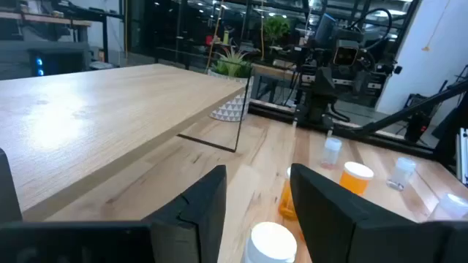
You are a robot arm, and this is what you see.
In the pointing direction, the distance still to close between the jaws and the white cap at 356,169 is 25cm.
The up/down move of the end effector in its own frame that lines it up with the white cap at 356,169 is 13cm down.
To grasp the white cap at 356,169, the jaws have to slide right.
